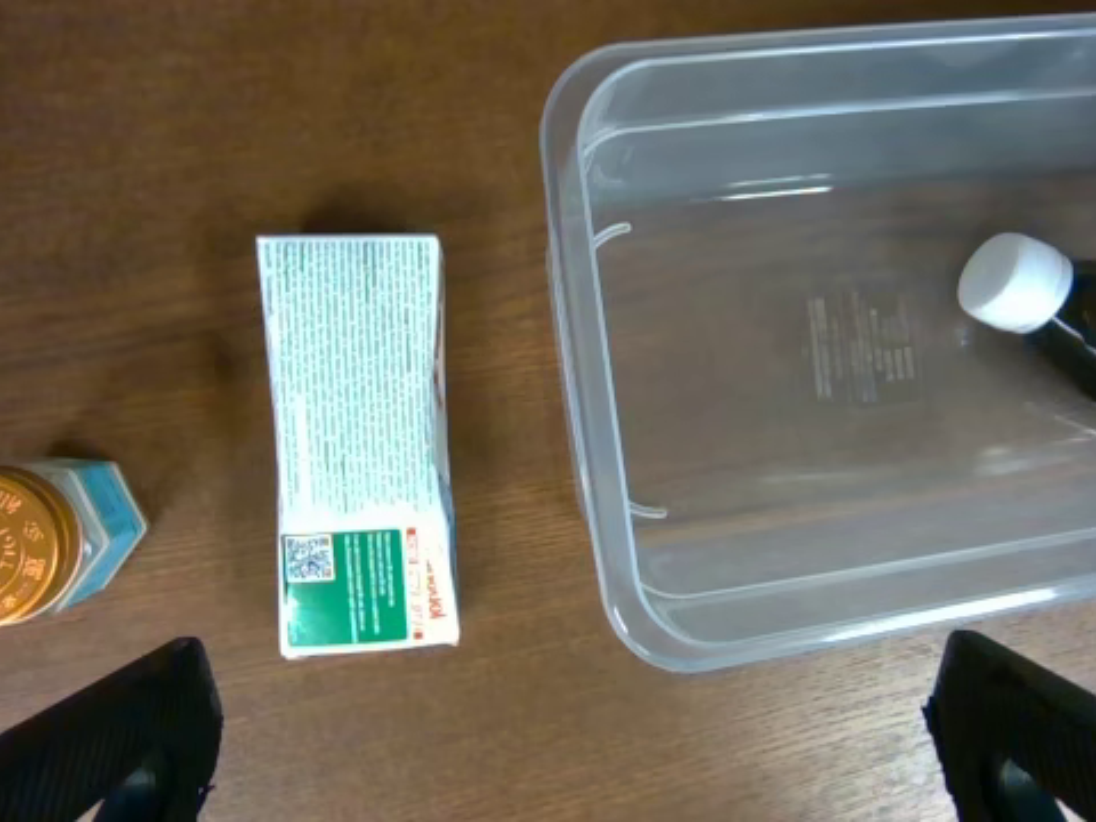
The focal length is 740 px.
Prompt: If the white-and-green carton near column 348, row 286 were knocked straight sideways toward the closer of the photo's left and right edges, which edge would it head for, right or left?
Response: Left.

Prompt: Would nudging the camera leftward bring the white cap near column 1014, row 288 closer to the middle of the view?
Response: No.

